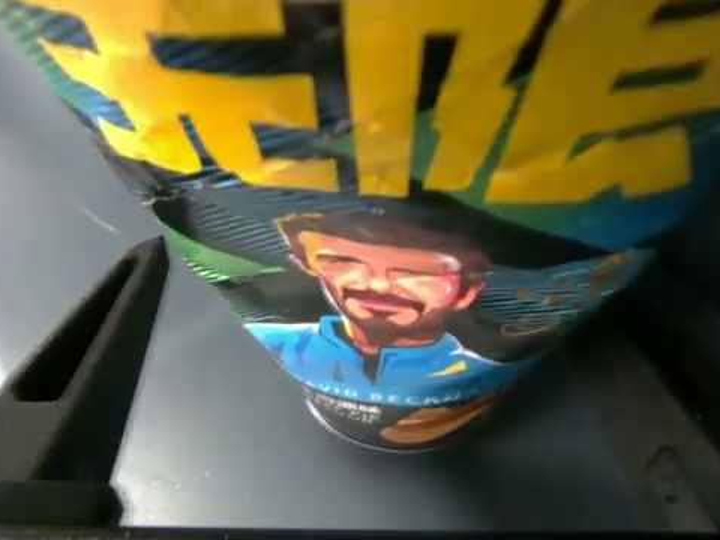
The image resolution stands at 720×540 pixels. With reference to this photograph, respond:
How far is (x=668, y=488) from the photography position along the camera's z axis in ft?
0.27

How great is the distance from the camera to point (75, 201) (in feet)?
0.69

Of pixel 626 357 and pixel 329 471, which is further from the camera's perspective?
pixel 329 471

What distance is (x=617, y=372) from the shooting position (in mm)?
95

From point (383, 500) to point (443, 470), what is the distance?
0.02 meters

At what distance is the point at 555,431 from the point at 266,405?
10.0 centimetres

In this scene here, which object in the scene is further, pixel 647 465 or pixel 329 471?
pixel 329 471

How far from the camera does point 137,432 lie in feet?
0.56

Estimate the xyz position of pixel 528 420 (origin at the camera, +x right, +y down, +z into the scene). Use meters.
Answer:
(0.057, 0.051, 0.171)

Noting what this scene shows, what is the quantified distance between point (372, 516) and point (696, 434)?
11.3 cm

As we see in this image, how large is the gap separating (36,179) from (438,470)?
21.2cm

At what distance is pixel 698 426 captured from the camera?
76 millimetres

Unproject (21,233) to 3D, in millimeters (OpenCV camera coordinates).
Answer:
(-148, -16, 204)

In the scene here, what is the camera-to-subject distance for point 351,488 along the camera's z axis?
0.17 metres

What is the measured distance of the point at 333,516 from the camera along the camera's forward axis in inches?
6.37

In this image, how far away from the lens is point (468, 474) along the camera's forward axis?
16.6cm

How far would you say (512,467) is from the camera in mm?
167

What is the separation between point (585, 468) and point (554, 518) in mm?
19

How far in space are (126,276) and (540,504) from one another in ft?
0.47

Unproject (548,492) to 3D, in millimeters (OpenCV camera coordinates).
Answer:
(60, 72, 164)

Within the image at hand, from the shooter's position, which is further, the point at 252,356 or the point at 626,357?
the point at 252,356
